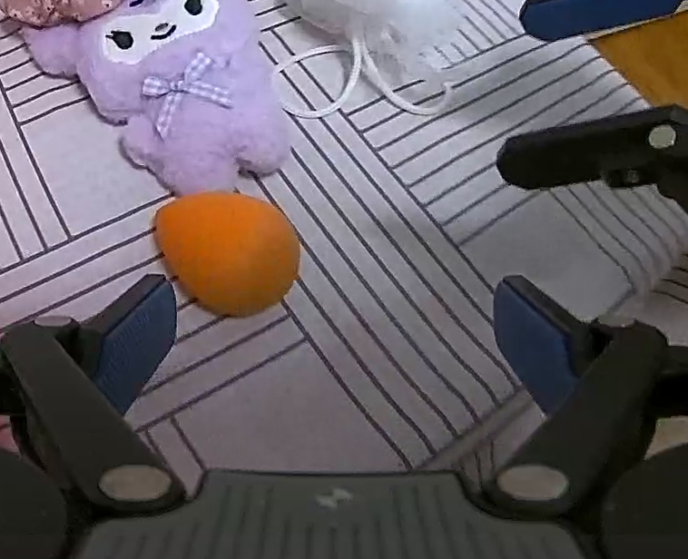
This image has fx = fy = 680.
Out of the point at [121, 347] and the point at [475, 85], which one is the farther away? The point at [475, 85]
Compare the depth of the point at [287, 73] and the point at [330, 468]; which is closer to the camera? The point at [330, 468]
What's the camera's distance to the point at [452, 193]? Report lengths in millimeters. About 270 mm
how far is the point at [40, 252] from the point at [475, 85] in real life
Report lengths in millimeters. About 202 mm
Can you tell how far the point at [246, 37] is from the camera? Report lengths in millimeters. About 244 mm
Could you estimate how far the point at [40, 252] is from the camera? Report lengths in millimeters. About 227 mm
